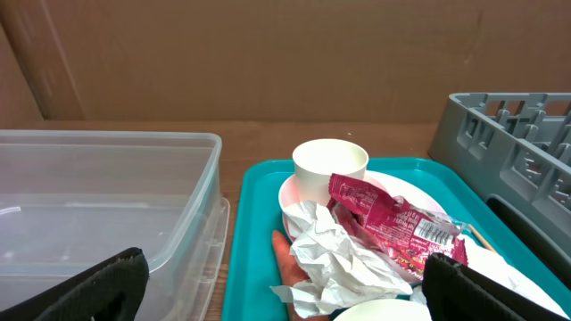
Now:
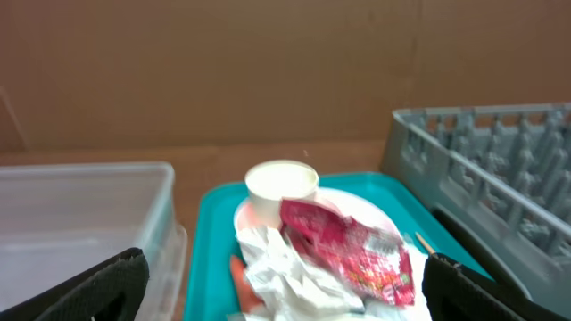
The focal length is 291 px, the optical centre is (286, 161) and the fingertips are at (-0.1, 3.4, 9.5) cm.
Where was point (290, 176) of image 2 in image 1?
[338, 154]
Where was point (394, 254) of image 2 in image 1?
[448, 243]
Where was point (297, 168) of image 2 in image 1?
[346, 144]
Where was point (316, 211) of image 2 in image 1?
[366, 191]
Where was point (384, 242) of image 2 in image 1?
[437, 229]
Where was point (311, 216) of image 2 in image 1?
[361, 195]
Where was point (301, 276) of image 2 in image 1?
[350, 255]
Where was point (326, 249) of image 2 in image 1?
[375, 231]
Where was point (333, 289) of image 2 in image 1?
[383, 271]
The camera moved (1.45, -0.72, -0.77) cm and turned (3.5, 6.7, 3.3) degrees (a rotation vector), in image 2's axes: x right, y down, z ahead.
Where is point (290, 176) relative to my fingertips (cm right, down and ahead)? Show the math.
Match in image 1: (338, 154)
Lens distortion: small
With the camera's turn undone = (338, 154) rotated by (-3.5, -6.7, -3.3) degrees = (303, 170)
Shift in x = 303 - 290 = 13 px
Pixels from centre = 303 - 286 = 17 px
Depth = (focal length · move right - pixels from centre · move ahead) / shift = (291 · 1.45 - 17 · (-0.77)) / 13 = (421.95 - (-13.09)) / 13 = 435.04 / 13 = 33.5 cm
Right of the camera = (x - centre x) · depth / focal length = (290 - 286) · 33.5 / 291 = 0.5 cm
Down from the camera = (y - centre y) · depth / focal length = (176 - 161) · 33.5 / 291 = 1.7 cm
From the fingertips = (right, down, depth) - fingertips = (0.5, 1.7, 33.5) - (-0.1, 3.4, 9.5) = (0.6, -1.7, 24.0) cm
Between the fingers? no
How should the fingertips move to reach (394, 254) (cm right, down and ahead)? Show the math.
Match in image 1: (448, 243)
Lens distortion: small
With the camera's turn undone = (448, 243) rotated by (-3.5, -6.7, -3.3) degrees = (413, 249)
Shift in x = 413 - 394 = 19 px
Pixels from centre = 413 - 286 = 127 px
Depth = (focal length · move right - pixels from centre · move ahead) / shift = (291 · 1.45 - 127 · (-0.77)) / 19 = (421.95 - (-97.79)) / 19 = 519.74 / 19 = 27.4 cm
Right of the camera = (x - centre x) · depth / focal length = (394 - 286) · 27.4 / 291 = 10.2 cm
Down from the camera = (y - centre y) · depth / focal length = (254 - 161) · 27.4 / 291 = 8.8 cm
From the fingertips = (right, down, depth) - fingertips = (10.2, 8.8, 27.4) - (-0.1, 3.4, 9.5) = (10.3, 5.4, 17.9) cm
Between the fingers? no
